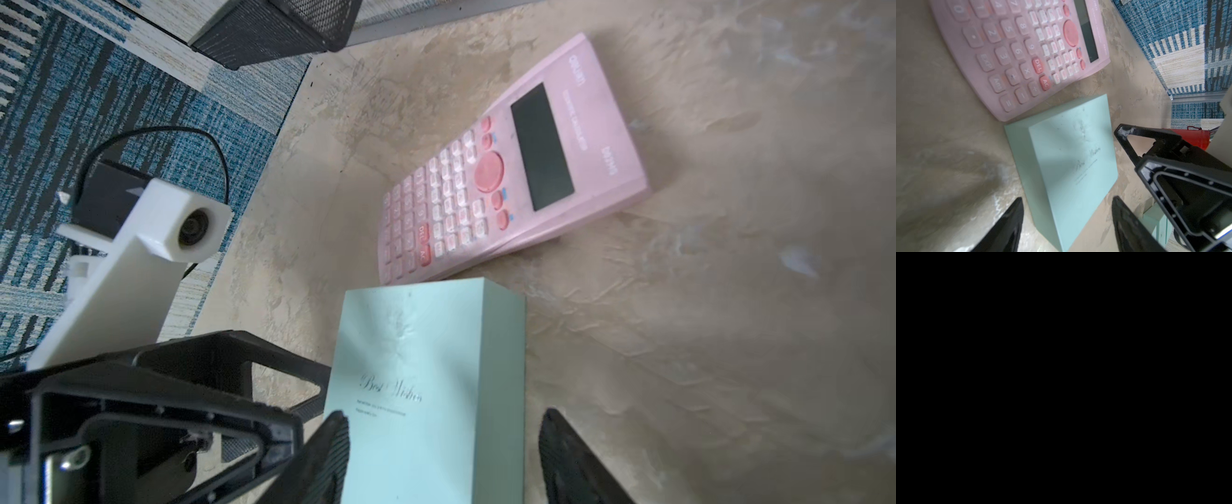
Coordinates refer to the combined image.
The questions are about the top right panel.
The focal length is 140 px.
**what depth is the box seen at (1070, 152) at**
100 millimetres

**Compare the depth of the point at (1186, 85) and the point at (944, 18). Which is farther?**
The point at (1186, 85)

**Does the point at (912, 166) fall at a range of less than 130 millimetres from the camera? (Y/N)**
Y

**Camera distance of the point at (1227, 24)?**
272 millimetres

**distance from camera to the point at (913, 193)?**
72 millimetres

